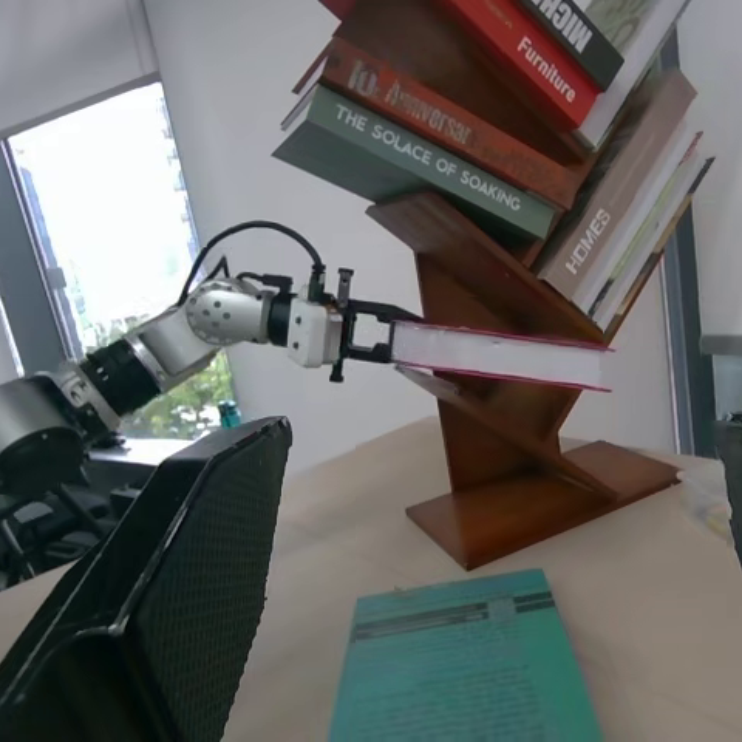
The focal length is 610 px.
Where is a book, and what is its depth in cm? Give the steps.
Pixel: (452, 660)
Endpoints: (345, 655), (574, 655)
Span in pixels = 574 - 345 = 229 px
Physical span ≈ 14.7 cm
Depth = focal length * physical span / span in pixels = 610 * 14.7 / 229 = 39.2 cm
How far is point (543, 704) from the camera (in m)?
0.331
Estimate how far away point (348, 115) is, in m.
0.407
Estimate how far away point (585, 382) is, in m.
0.487
